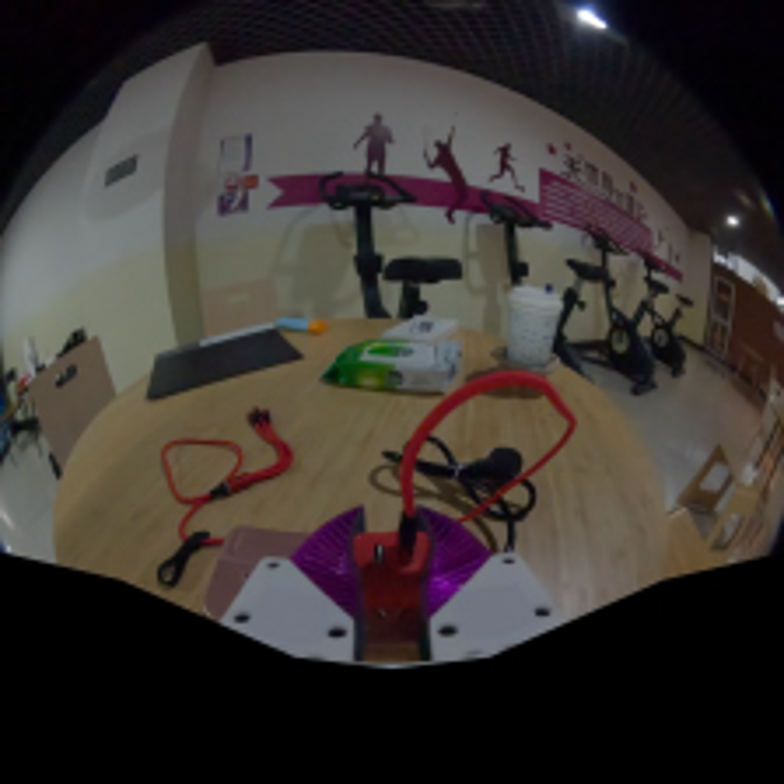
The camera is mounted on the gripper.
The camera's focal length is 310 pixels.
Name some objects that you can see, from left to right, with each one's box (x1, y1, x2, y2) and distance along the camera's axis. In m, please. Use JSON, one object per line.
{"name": "black notebook", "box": [147, 329, 301, 399], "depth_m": 0.497}
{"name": "red charging cable", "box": [161, 410, 294, 542], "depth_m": 0.362}
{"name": "exercise bike", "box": [318, 172, 462, 318], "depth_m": 1.337}
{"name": "green wet wipes pack", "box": [322, 340, 462, 392], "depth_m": 0.432}
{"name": "black power cable", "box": [382, 438, 536, 553], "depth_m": 0.260}
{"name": "white plastic cup", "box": [508, 287, 564, 368], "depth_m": 0.397}
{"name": "exercise bike", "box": [553, 259, 609, 382], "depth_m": 1.360}
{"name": "exercise bike", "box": [570, 224, 658, 396], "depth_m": 2.325}

